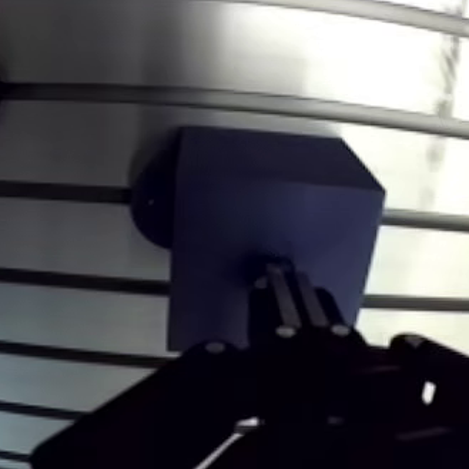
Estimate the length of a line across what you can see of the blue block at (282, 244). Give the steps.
Physical size ≈ 7.2 cm
Opposite edges: (173, 238), (372, 249)
Size in the image = √((372 − 173)² + (249 − 238)²) = 199 px
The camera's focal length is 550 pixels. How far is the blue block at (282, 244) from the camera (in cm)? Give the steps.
Depth = focal length × physical size ÷ size in the image = 550 × 7.2 ÷ 199 = 19.9 cm
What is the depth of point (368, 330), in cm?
29.4
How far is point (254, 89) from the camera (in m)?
0.237
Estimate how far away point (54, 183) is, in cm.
26.0
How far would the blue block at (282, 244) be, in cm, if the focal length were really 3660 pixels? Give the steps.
Depth = focal length × physical size ÷ size in the image = 3660 × 7.2 ÷ 199 = 132.4 cm
